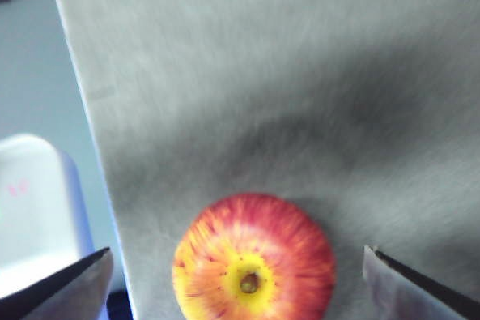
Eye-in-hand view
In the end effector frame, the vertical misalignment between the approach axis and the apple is 0.7 in down.
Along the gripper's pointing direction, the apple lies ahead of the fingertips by 0.6 in.
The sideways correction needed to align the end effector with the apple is 0.2 in to the right.
